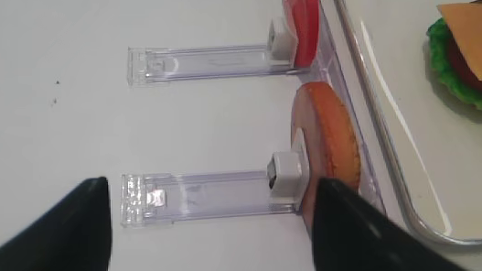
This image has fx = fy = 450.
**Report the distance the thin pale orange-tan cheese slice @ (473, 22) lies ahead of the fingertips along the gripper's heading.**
0.252m

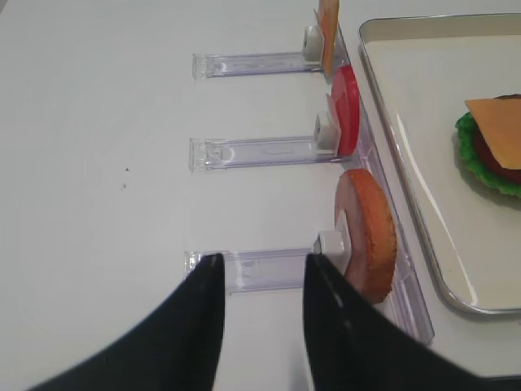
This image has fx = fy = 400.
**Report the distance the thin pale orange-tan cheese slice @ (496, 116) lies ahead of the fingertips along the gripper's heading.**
0.252m

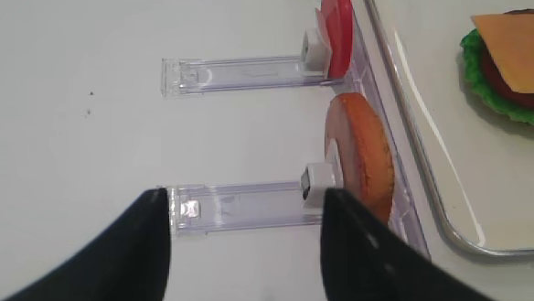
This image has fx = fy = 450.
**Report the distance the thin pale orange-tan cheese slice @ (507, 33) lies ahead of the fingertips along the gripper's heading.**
0.253m

